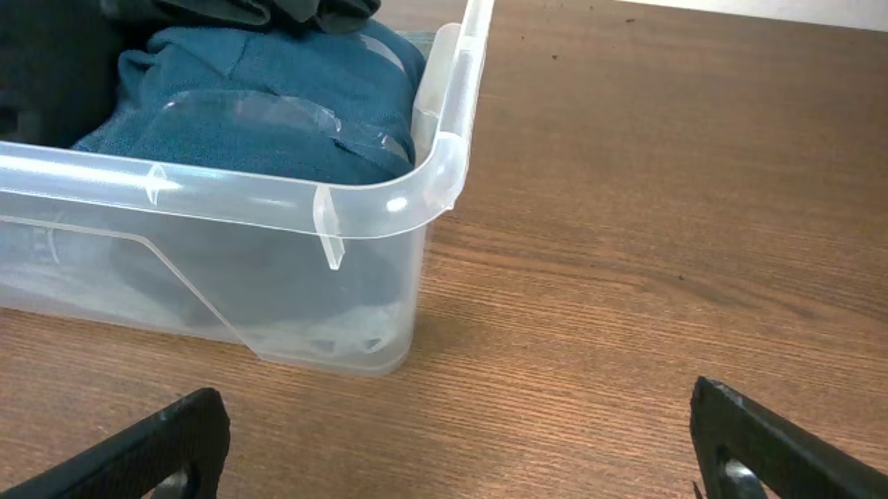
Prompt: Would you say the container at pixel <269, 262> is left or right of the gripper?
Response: Left.

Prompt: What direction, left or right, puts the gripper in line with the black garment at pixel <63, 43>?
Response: Left.

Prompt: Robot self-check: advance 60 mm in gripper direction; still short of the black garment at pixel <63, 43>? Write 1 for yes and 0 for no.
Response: 1

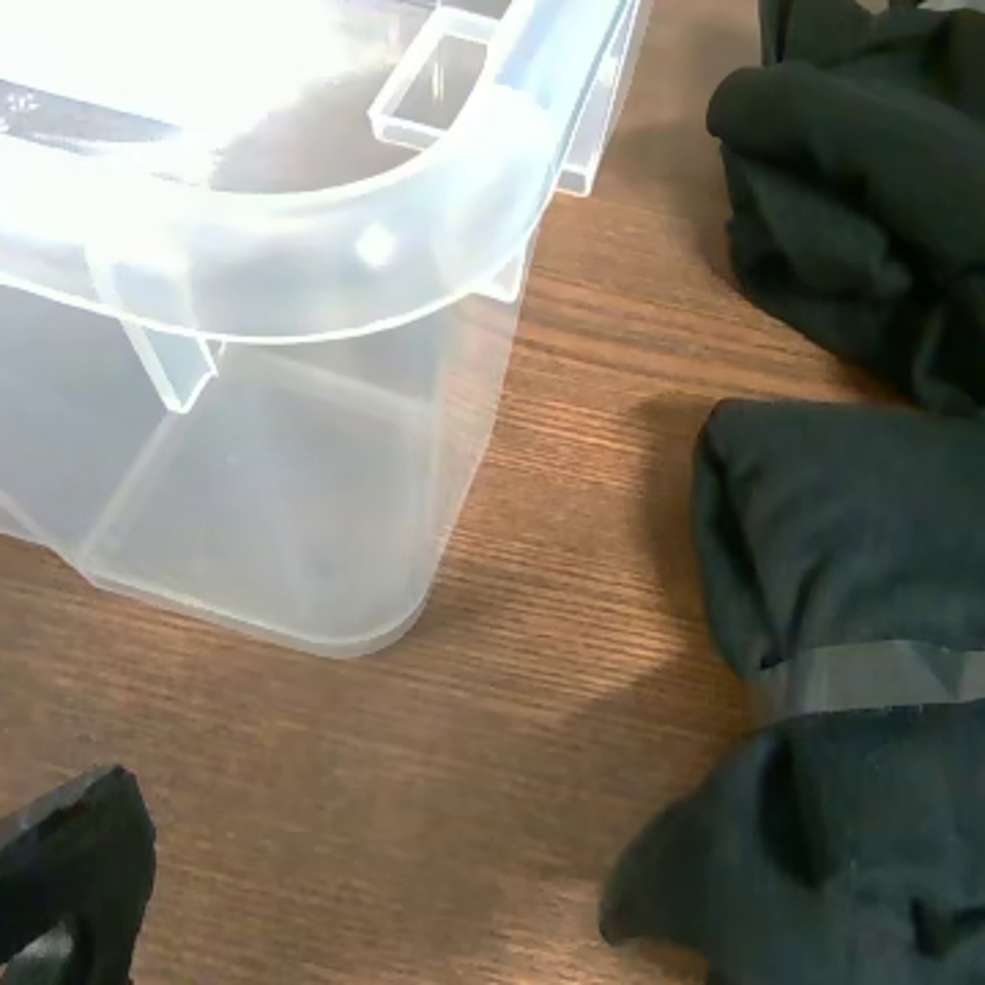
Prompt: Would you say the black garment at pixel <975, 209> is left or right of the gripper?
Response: Right.

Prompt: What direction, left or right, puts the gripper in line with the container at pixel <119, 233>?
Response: Left.

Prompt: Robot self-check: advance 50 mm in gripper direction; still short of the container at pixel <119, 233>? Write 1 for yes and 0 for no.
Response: 0

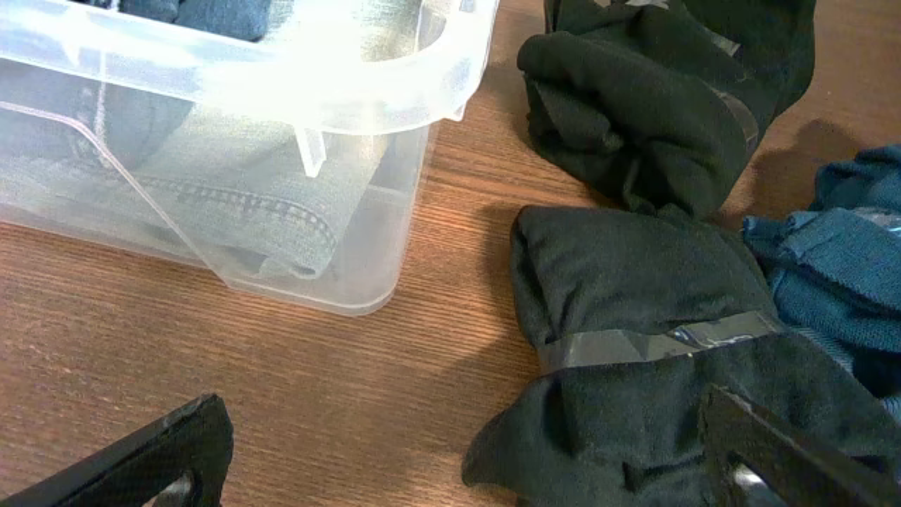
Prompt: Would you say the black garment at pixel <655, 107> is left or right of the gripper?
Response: Right.

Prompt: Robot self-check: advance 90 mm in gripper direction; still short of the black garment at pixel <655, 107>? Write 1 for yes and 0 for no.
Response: 1

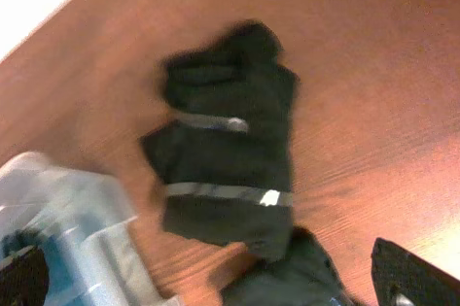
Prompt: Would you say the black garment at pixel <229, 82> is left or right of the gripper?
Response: Right.

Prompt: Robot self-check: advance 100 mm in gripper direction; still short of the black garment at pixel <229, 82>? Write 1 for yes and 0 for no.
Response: 1

